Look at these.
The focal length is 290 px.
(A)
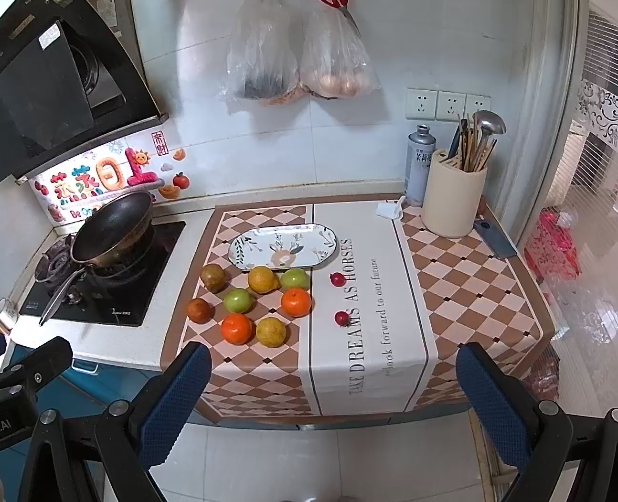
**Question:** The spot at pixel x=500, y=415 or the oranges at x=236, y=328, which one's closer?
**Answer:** The spot at pixel x=500, y=415.

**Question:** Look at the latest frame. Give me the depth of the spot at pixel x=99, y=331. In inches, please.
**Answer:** Approximately 24.7 inches.

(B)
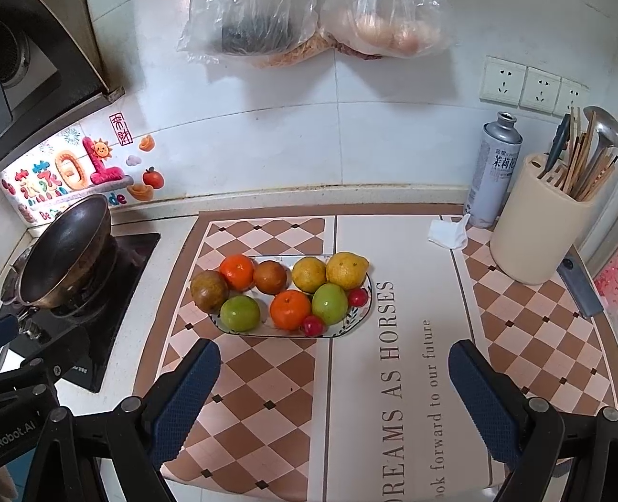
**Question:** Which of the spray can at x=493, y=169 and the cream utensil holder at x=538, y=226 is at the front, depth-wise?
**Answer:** The cream utensil holder.

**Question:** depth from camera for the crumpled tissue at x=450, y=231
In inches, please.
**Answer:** Approximately 21.2 inches.

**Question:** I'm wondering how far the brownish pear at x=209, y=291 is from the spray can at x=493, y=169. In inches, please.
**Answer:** Approximately 20.8 inches.

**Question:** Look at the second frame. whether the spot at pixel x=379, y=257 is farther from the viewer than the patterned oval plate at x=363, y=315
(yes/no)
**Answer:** Yes.

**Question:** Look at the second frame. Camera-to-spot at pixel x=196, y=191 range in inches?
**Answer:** Approximately 25.8 inches.

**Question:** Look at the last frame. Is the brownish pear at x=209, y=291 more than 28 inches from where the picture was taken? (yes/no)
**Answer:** No.

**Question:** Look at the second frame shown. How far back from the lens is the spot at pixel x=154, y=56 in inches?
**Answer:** Approximately 15.9 inches.

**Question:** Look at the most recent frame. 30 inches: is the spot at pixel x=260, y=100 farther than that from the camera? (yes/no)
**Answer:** No.

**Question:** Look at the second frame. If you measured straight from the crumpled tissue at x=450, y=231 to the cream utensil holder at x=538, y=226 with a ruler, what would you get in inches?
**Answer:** Approximately 7.7 inches.

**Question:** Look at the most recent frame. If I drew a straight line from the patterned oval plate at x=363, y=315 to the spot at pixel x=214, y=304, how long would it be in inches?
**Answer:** Approximately 8.9 inches.

